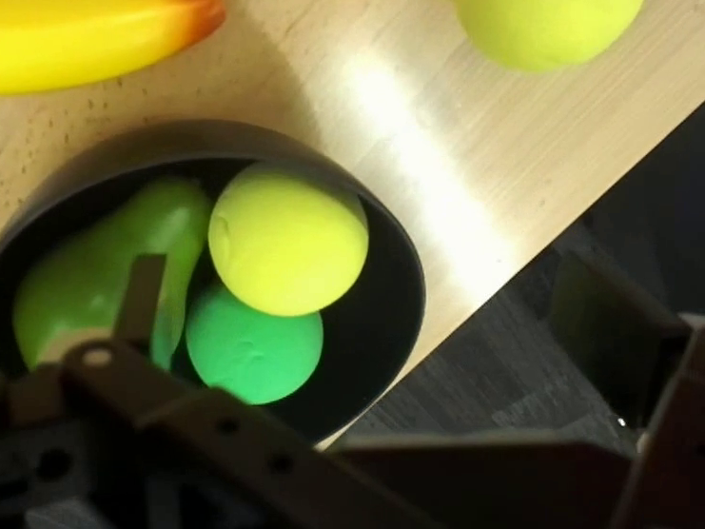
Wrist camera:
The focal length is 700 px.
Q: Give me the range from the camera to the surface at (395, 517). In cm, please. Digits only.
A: 7.4
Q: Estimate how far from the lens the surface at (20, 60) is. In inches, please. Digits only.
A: 7.7
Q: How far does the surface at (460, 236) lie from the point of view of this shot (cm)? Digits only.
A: 35.0
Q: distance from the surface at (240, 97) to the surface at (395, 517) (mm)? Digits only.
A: 219
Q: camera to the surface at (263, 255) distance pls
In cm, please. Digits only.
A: 24.0
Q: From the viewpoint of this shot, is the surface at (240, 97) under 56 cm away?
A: Yes
